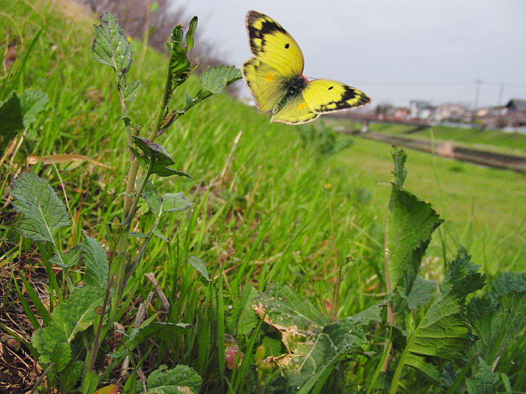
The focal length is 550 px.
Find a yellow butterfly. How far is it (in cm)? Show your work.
Location: (288, 77)
Opposite edges: (246, 28), (329, 111)
Size in the image = √((329 − 246)² + (111 − 28)²) = 117 px
Actual size ≈ 4.2 cm
Depth = focal length × actual size / size in the image = 550 × 4.2 / 117 = 19.7 cm
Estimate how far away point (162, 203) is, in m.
0.16
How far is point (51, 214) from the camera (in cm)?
17.0
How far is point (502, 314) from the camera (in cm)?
18.7
